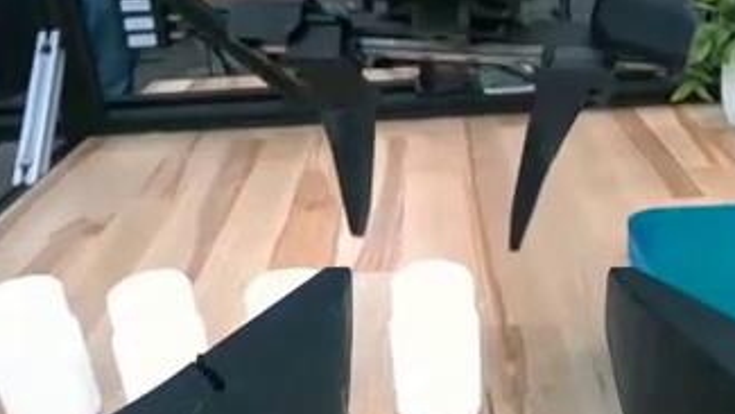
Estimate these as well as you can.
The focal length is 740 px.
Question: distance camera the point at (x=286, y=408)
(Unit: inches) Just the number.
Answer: 2.9

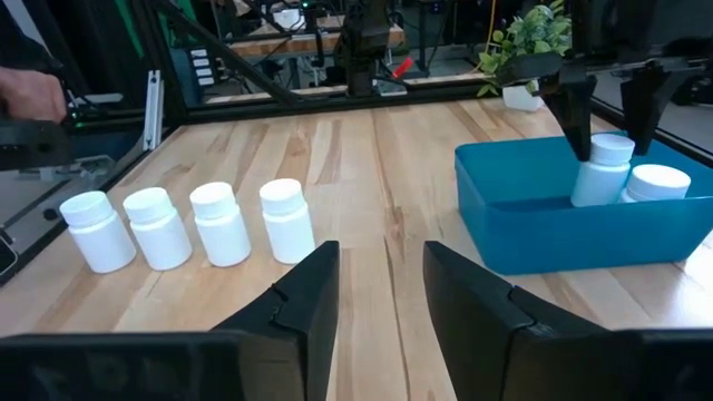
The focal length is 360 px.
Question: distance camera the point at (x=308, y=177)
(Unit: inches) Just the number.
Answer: 19.0

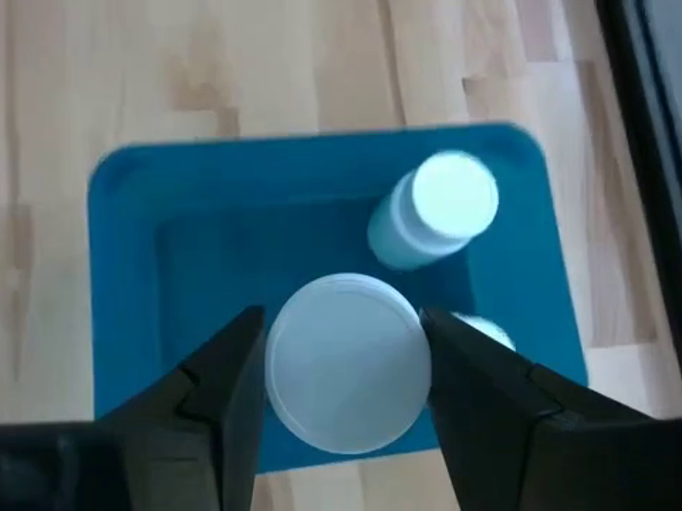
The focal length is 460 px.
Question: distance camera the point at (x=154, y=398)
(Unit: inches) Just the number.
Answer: 2.5

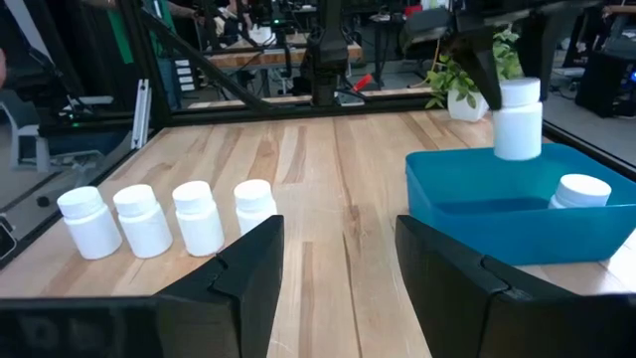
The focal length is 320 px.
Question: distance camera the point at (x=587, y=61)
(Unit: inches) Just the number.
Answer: 114.1

